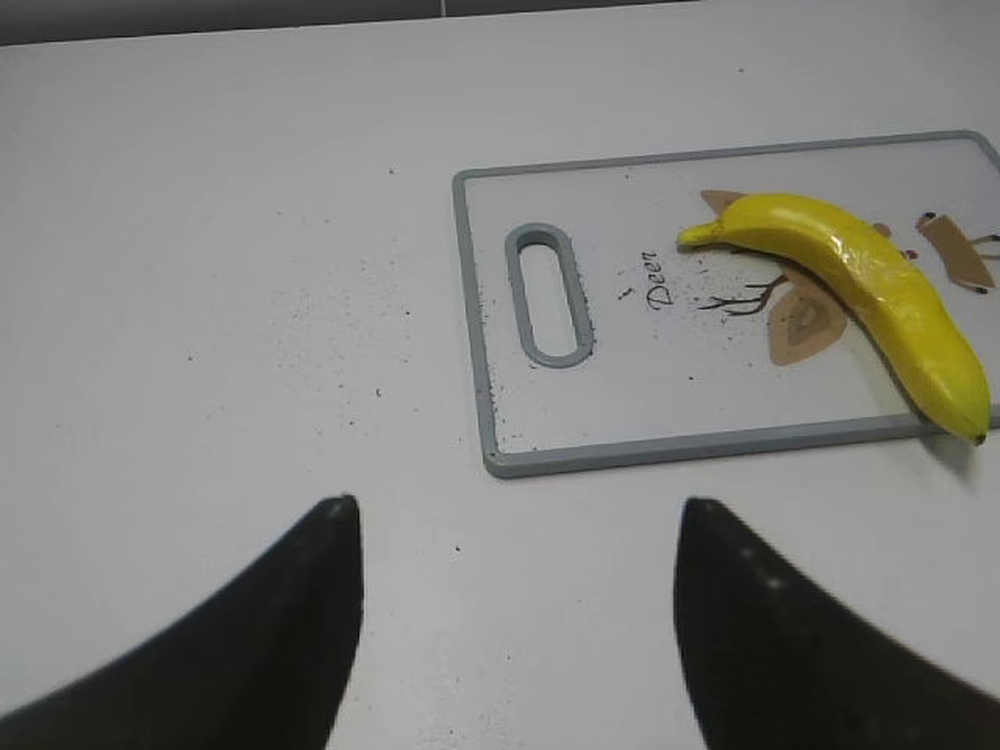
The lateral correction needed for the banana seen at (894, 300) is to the right.
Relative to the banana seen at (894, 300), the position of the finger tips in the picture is lower.
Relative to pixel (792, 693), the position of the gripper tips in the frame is higher.
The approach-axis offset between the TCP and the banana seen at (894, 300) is 276 millimeters.
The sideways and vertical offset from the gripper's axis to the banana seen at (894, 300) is 194 millimeters to the right and 41 millimeters down.
